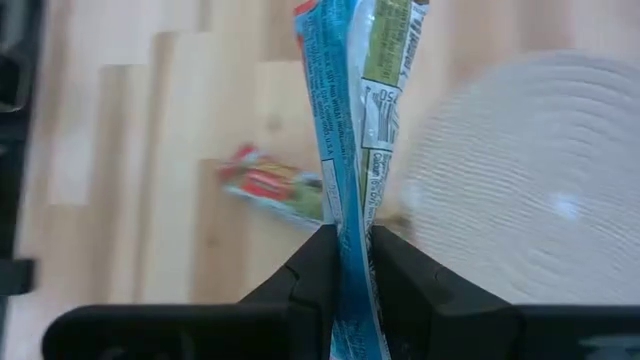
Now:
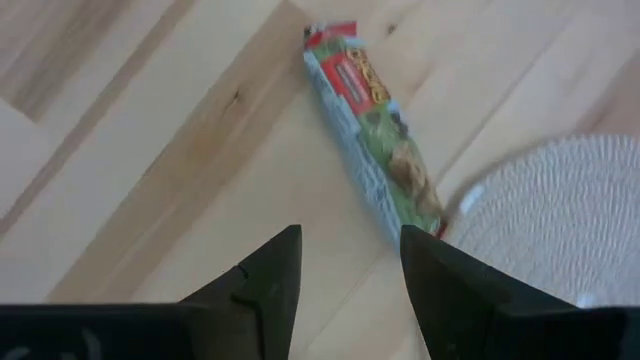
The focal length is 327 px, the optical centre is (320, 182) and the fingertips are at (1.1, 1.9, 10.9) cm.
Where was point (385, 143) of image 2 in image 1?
[313, 202]
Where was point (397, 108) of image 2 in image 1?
[308, 174]
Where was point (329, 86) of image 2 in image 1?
[255, 197]
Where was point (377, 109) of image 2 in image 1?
[294, 187]
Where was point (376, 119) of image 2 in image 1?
[298, 194]
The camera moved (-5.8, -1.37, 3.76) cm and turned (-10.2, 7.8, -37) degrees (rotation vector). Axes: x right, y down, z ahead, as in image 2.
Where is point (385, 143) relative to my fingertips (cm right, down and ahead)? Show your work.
In image 1: (313, 202)
Lens distortion: small
Corrected for the turn = (313, 202) rotated by (10.2, -7.8, 37) degrees = (278, 125)
Parallax in x = 278 - 385 = -107 px
Pixels from centre = 278 - 320 = -42 px
Depth = (focal length * move right - pixels from centre * move ahead) / parallax = (327 * (-5.8) - (-42) * 3.76) / (-107) = (-1896.6 - (-157.92)) / (-107) = -1738.68 / (-107) = 16.2 cm
Right of the camera = (x - centre x) * depth / focal length = (385 - 320) * 16.2 / 327 = 3.2 cm
Down from the camera = (y - centre y) * depth / focal length = (143 - 182) * 16.2 / 327 = -1.9 cm
From the fingertips = (right, down, depth) - fingertips = (3.2, -1.9, 16.2) - (1.1, 1.9, 10.9) = (2.1, -3.8, 5.3) cm
Would the fingertips close on that exact spot? no
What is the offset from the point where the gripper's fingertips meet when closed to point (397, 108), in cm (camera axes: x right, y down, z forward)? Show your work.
In image 1: (308, 174)
Lens distortion: small
Corrected for the turn = (308, 174) rotated by (10.2, -7.8, 37) degrees = (291, 98)
Parallax in x = 291 - 397 = -106 px
Pixels from centre = 291 - 320 = -29 px
Depth = (focal length * move right - pixels from centre * move ahead) / parallax = (327 * (-5.8) - (-29) * 3.76) / (-106) = (-1896.6 - (-109.04)) / (-106) = -1787.56 / (-106) = 16.9 cm
Right of the camera = (x - centre x) * depth / focal length = (397 - 320) * 16.9 / 327 = 4.0 cm
Down from the camera = (y - centre y) * depth / focal length = (108 - 182) * 16.9 / 327 = -3.8 cm
From the fingertips = (right, down, depth) - fingertips = (4.0, -3.8, 16.9) - (1.1, 1.9, 10.9) = (2.9, -5.7, 6.0) cm
Would the fingertips close on that exact spot? no
